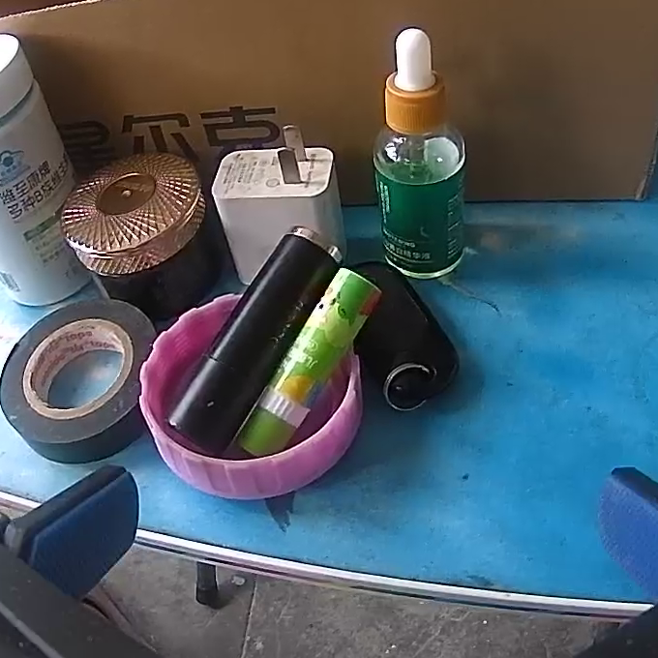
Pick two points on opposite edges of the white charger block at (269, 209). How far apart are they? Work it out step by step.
Physical size ≈ 4.5 cm
Edge pixels: (222, 223), (337, 189)
Size in pixels = √((337 − 222)² + (223 − 189)²) = 120 px
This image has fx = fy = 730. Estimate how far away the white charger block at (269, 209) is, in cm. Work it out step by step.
Distance from the camera = focal length × physical size / size in pixels = 730 × 4.5 / 120 = 27.4 cm
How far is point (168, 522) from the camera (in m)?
0.226
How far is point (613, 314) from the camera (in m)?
0.264
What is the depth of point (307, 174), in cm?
25.8
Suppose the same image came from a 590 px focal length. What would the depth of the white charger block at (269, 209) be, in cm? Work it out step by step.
Distance from the camera = focal length × physical size / size in pixels = 590 × 4.5 / 120 = 22.1 cm
